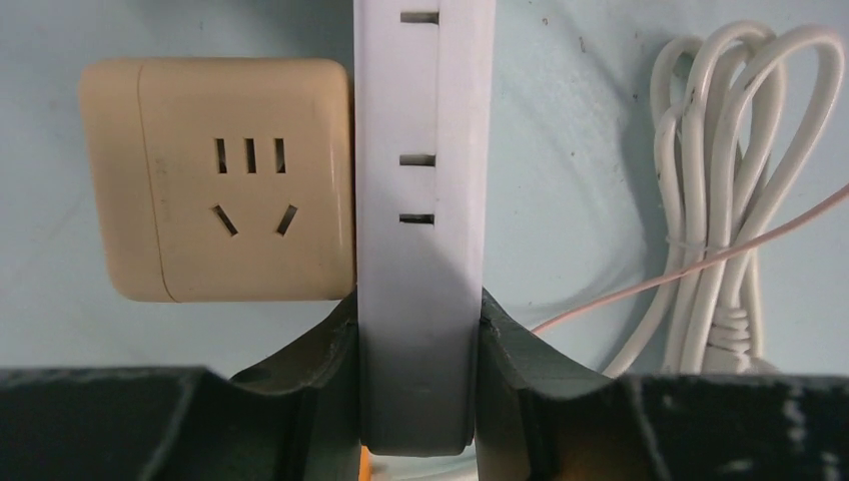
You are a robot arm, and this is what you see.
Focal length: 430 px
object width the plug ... 56 millimeters
